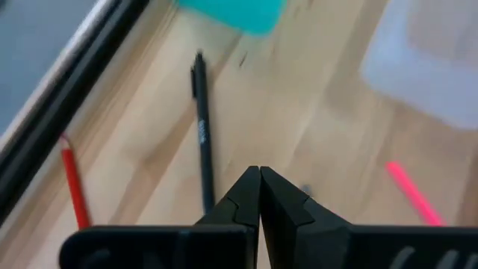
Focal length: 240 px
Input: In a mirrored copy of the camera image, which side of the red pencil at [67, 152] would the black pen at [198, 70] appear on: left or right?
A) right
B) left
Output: B)
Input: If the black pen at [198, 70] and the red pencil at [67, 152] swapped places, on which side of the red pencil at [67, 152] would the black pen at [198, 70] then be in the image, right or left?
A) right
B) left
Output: B)
